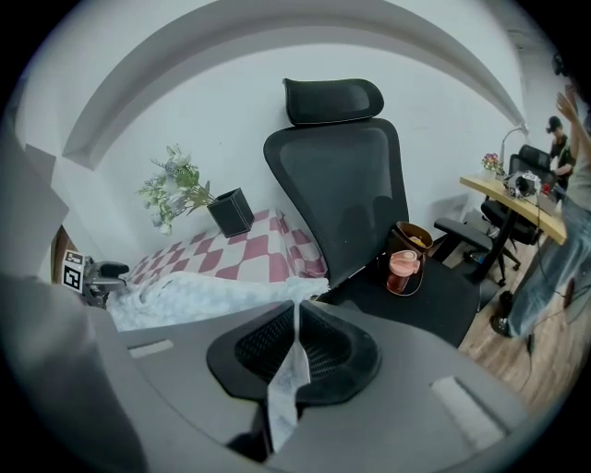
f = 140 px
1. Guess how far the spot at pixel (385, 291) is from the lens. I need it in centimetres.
It's about 47.5 cm away.
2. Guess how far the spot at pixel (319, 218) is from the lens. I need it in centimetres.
It's about 39.1 cm away.
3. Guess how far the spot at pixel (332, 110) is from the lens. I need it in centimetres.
It's about 32.7 cm away.
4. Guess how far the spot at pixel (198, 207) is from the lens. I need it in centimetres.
It's about 33.8 cm away.
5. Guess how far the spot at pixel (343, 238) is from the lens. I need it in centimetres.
It's about 43.8 cm away.
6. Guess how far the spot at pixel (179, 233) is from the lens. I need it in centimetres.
It's about 54.9 cm away.
